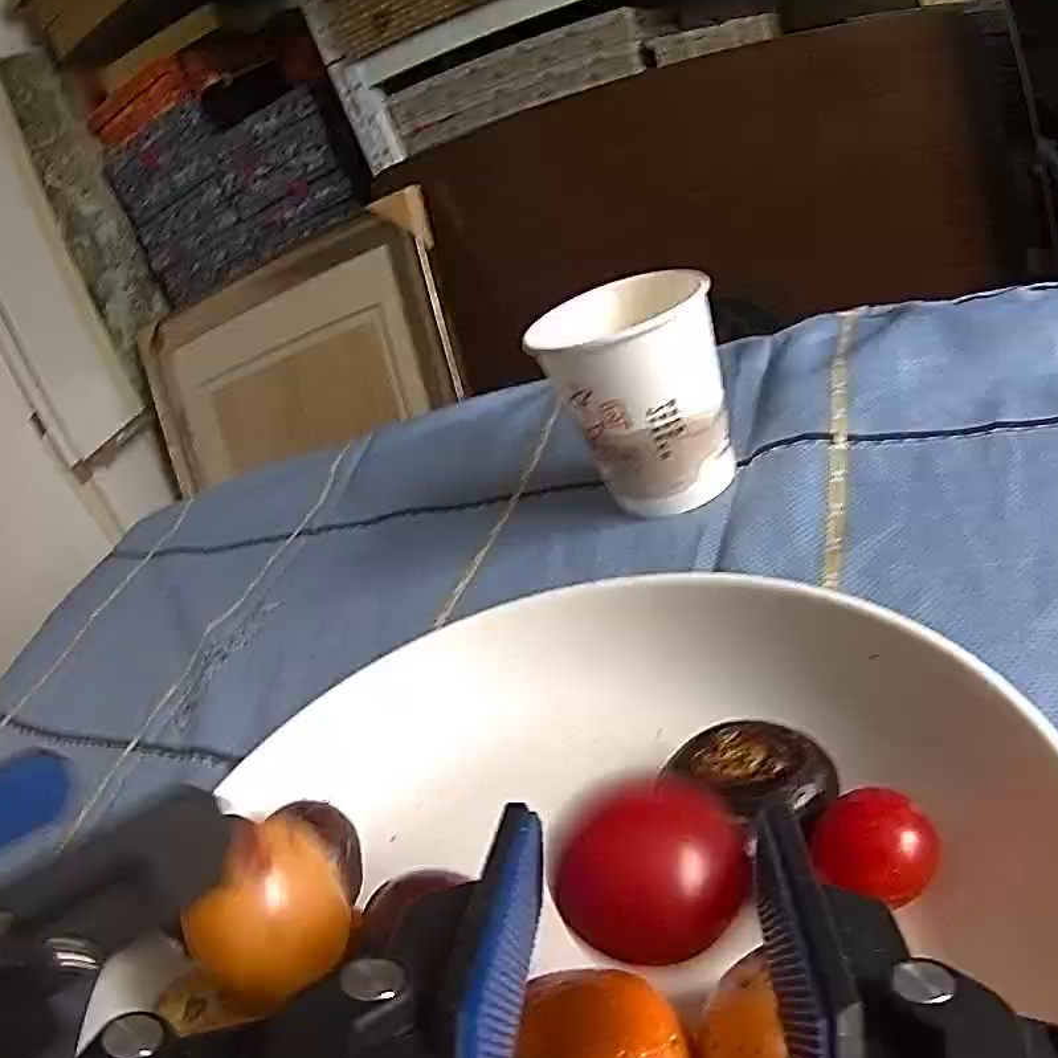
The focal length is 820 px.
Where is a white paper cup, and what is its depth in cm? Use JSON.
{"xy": [649, 395], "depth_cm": 29.4}
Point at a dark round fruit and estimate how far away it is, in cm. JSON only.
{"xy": [750, 758], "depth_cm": 18.6}
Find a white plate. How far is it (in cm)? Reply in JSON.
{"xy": [649, 597], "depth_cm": 23.5}
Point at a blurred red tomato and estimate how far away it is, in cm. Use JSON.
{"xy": [654, 870], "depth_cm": 10.8}
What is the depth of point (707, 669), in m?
0.226
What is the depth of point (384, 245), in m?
1.085
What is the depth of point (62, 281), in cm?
111.9
